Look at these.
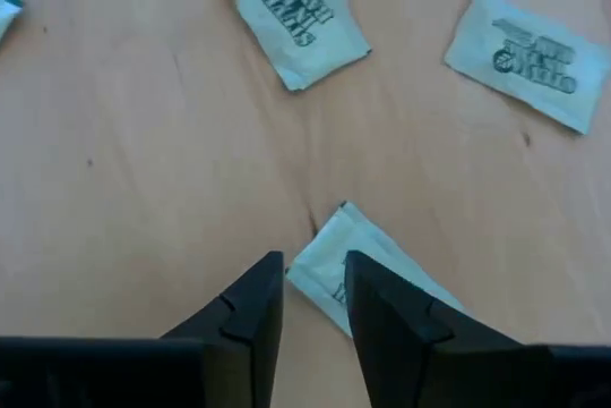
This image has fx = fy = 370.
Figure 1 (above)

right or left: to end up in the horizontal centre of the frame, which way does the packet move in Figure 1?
left

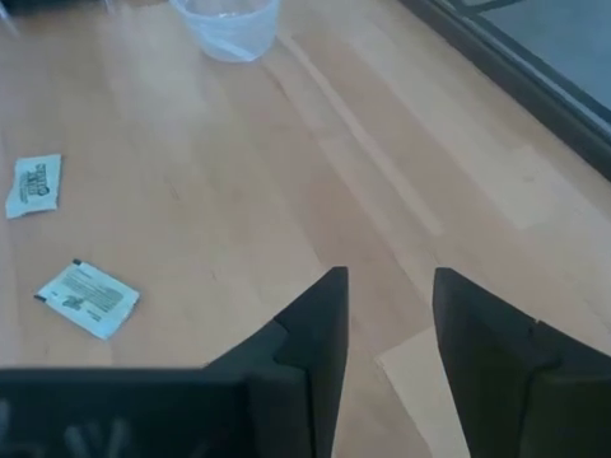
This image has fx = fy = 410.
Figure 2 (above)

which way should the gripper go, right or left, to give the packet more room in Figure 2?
right

